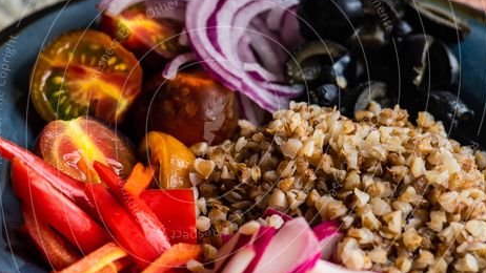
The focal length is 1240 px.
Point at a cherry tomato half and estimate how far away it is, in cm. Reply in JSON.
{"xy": [84, 78], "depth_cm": 43.4}
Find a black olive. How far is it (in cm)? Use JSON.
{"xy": [330, 14], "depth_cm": 43.4}
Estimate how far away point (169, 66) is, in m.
0.43
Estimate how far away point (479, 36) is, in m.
0.45
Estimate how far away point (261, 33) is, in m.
0.45
